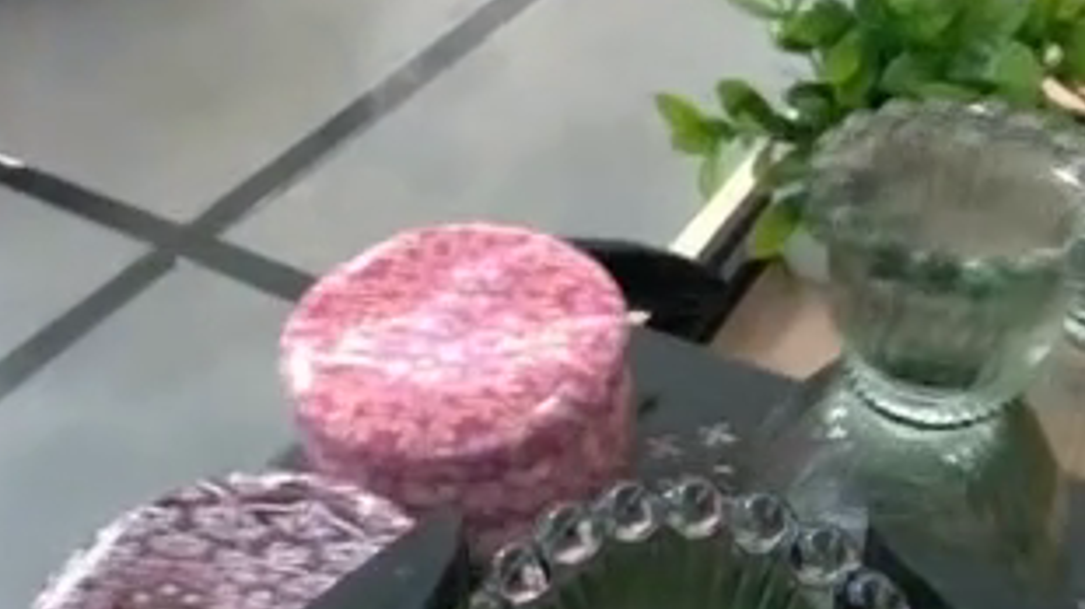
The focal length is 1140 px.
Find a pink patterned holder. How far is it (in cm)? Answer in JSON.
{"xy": [456, 348], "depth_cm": 16.8}
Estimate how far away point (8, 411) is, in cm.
158.7
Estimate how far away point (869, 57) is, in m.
0.36
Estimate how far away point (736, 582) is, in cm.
8.7
